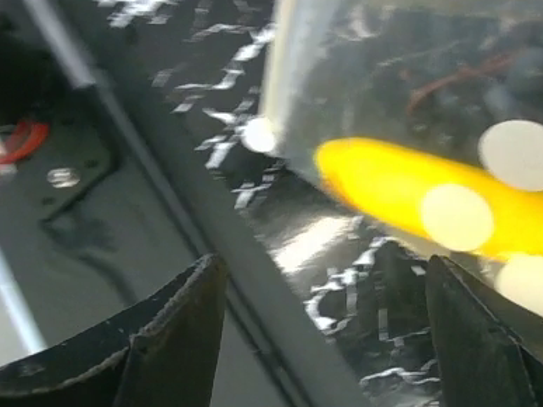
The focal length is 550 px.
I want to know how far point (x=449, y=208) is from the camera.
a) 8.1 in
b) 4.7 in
a

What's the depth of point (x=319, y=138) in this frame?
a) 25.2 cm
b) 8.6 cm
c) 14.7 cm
a

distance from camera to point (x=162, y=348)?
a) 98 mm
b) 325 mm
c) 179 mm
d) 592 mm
a

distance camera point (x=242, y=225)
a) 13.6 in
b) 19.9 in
a

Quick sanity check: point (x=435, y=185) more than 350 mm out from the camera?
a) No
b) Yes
a

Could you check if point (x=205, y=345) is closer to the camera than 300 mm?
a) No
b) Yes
b

